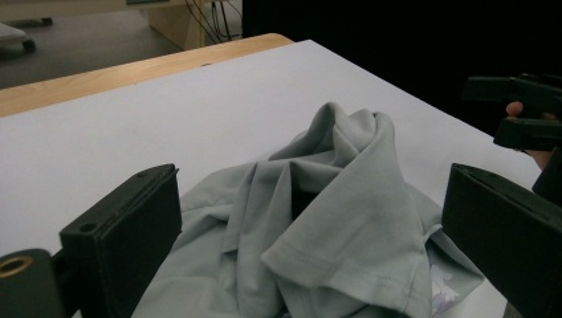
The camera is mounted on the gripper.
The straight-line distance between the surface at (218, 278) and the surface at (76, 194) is 16 cm.
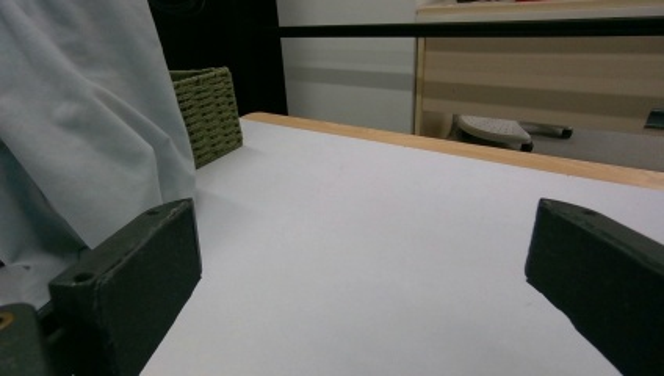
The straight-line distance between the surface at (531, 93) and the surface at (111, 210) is 144 cm.
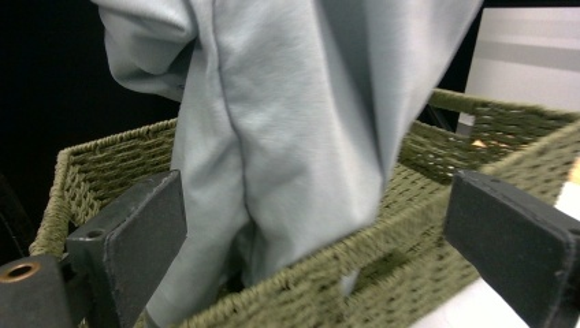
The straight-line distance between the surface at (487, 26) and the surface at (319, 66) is 157 cm.
